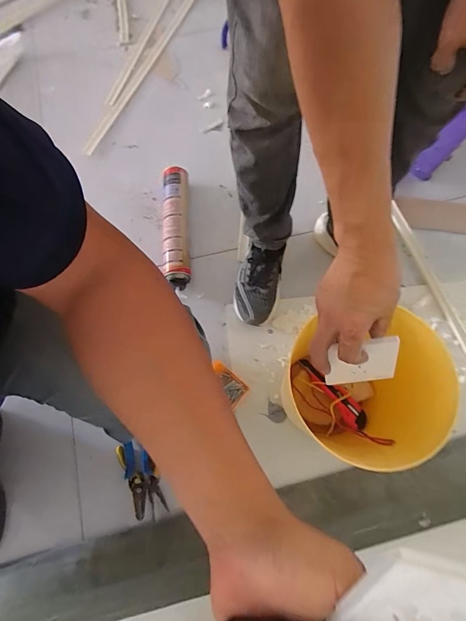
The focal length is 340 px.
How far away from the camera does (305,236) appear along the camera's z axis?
2.775 ft

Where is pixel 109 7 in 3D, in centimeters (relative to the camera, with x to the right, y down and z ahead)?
(-36.5, -89.4, 100.3)

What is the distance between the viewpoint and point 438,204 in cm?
86.1

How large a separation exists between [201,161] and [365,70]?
73.2 centimetres

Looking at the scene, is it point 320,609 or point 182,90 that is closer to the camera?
point 320,609

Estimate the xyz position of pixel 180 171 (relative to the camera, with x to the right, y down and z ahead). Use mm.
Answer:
(-126, -333, 812)

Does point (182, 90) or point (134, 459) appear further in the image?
point (182, 90)

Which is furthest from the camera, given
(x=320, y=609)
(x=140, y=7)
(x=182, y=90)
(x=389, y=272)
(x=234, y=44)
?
(x=140, y=7)

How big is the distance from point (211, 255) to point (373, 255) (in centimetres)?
53.2

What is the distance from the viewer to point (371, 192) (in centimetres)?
28.1

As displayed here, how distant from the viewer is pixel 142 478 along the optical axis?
0.640 m

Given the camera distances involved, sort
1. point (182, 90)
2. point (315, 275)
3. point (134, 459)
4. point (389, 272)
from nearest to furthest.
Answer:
point (389, 272)
point (134, 459)
point (315, 275)
point (182, 90)

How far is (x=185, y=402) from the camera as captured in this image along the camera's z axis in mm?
258

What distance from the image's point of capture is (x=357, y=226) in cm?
31.1

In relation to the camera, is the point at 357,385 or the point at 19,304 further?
the point at 357,385

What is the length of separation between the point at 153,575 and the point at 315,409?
15.16 inches

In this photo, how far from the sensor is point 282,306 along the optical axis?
0.763m

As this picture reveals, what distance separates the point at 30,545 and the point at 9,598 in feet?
0.339

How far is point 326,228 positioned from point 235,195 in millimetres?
246

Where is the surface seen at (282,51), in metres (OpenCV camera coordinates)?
(0.051, -0.265, 0.348)

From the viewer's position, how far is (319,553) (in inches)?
8.16

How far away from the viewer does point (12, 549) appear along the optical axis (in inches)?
24.40

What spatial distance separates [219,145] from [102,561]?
94.3 cm
